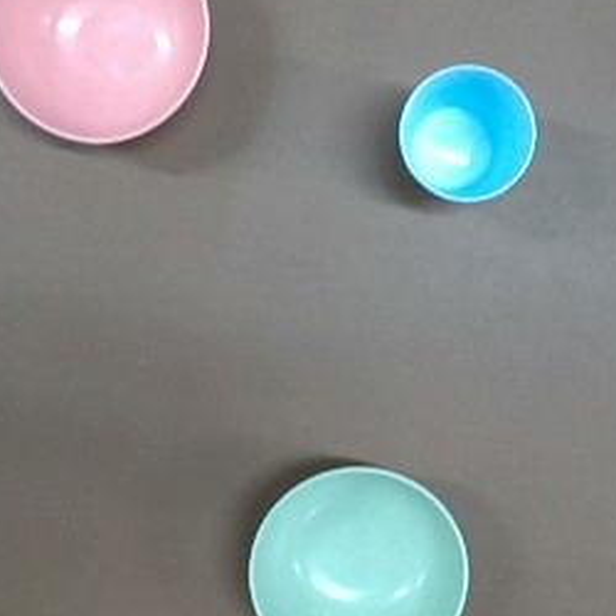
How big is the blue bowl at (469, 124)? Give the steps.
Real span ≈ 8.2 cm
Edge pixels: (468, 65), (468, 200)
Span in the image = 200 - 65 = 135 px
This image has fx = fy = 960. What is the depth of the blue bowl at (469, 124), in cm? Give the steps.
Depth = focal length · real span / span in the image = 960 · 8.2 / 135 = 58.3 cm
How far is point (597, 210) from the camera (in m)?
0.619
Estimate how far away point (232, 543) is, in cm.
63.7
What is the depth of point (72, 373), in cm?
62.8
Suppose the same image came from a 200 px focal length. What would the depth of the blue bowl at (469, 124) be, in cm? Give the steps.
Depth = focal length · real span / span in the image = 200 · 8.2 / 135 = 12.1 cm
